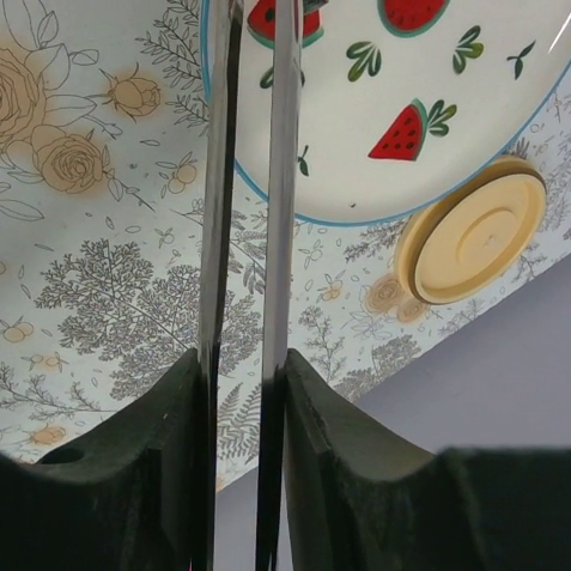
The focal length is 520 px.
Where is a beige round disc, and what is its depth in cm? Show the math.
Pixel: (473, 245)
Endpoints: (421, 296), (539, 178)
Span in the image = sqrt((539 - 421)^2 + (296 - 178)^2) = 167 px
Real span: about 10.5 cm
Distance = focal length * real span / span in the image = 520 * 10.5 / 167 = 32.7 cm
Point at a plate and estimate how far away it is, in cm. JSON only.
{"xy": [431, 72], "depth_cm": 25.1}
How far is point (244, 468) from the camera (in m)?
0.46
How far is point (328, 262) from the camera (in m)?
0.33
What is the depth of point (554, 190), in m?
0.37
